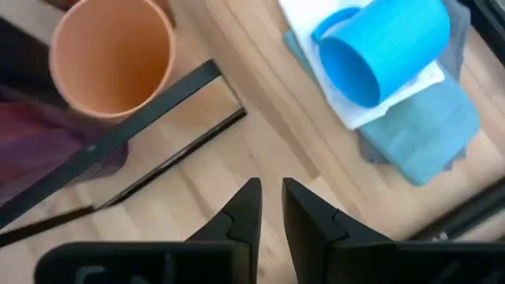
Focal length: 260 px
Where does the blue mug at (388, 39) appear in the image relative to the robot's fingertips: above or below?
above
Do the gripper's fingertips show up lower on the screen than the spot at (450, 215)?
no
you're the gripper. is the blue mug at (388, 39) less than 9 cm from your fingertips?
no
